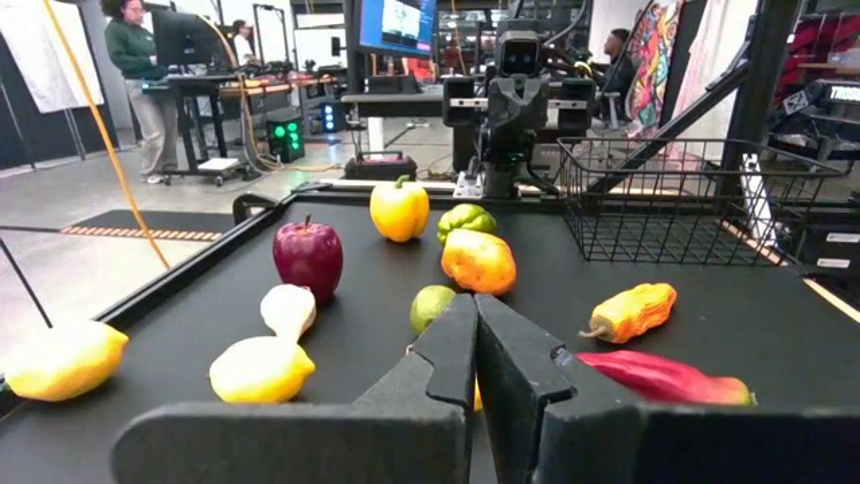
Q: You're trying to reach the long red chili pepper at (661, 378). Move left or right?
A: Right
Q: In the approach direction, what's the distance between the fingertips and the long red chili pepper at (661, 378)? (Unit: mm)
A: About 165 mm
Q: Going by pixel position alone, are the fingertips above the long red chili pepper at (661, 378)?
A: Yes
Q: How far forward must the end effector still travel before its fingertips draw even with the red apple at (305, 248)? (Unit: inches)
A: About 12 in
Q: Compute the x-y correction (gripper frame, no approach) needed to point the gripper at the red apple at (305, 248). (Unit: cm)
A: Left: 14 cm, then down: 10 cm
